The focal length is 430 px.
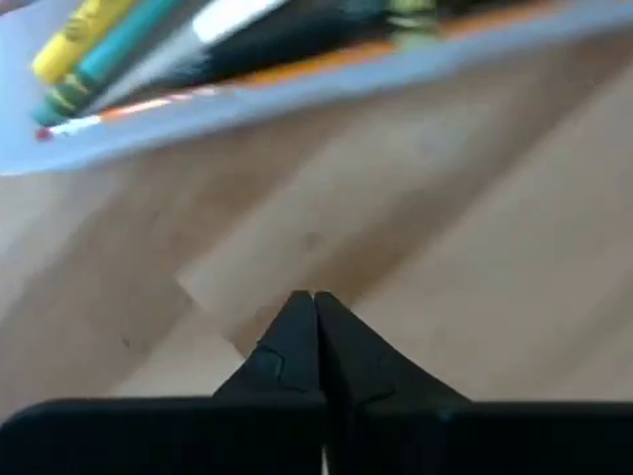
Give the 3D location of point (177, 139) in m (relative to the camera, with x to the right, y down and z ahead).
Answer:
(-0.046, -0.032, 0.136)

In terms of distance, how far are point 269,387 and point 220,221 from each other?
85mm

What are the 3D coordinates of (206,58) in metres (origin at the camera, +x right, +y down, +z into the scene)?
(-0.034, -0.054, 0.127)

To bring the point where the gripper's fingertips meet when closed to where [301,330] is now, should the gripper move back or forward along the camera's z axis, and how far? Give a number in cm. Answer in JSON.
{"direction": "back", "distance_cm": 2.8}

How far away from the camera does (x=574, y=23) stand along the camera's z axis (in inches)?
5.44

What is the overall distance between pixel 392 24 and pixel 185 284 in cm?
10.3

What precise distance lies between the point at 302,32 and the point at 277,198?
0.166 ft

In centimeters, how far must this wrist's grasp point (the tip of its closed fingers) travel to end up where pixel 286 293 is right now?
3.1

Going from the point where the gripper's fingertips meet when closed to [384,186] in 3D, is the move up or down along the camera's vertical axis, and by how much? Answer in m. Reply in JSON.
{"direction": "up", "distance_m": 0.036}

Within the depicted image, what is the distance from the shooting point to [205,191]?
0.137 metres

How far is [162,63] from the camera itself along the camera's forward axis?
127mm

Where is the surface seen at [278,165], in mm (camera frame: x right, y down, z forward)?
(-13, -23, 138)

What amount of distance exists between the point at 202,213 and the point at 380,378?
0.298ft

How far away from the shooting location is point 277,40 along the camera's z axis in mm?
127

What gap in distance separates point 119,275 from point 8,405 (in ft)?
0.196

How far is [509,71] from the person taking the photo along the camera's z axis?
14.1 cm

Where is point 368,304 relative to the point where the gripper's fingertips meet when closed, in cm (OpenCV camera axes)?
(1.6, 0.2, 3.1)

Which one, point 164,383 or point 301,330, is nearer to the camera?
point 301,330

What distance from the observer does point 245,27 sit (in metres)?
0.126

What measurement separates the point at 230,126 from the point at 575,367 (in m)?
0.137

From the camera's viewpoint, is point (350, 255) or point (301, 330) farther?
point (350, 255)

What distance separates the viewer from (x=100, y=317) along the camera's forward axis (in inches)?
5.36

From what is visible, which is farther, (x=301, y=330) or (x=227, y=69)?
(x=227, y=69)

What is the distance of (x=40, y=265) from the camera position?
0.441 feet

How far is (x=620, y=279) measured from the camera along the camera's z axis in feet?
0.474
